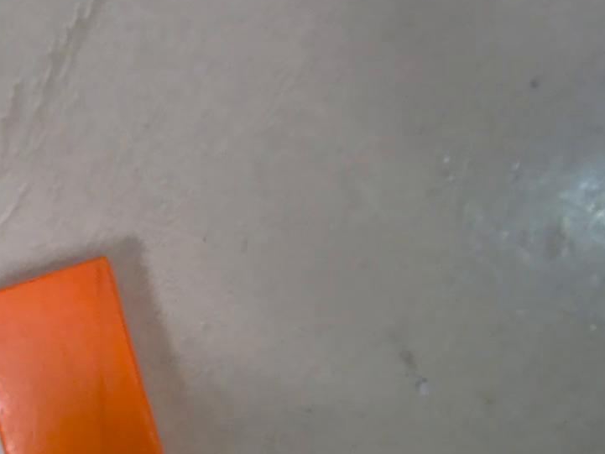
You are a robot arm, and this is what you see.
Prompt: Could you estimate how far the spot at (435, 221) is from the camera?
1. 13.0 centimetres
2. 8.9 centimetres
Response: 1. 13.0 centimetres

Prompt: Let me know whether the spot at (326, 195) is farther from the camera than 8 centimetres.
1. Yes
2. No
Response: 1. Yes

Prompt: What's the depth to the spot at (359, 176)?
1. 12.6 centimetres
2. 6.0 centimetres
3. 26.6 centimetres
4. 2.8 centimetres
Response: 1. 12.6 centimetres

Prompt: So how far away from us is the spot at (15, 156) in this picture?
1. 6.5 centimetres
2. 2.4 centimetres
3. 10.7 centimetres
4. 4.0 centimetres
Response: 3. 10.7 centimetres

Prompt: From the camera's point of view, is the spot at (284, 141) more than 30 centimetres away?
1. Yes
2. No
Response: 2. No

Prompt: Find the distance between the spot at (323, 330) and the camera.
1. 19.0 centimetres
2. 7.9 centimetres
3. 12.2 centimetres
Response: 3. 12.2 centimetres

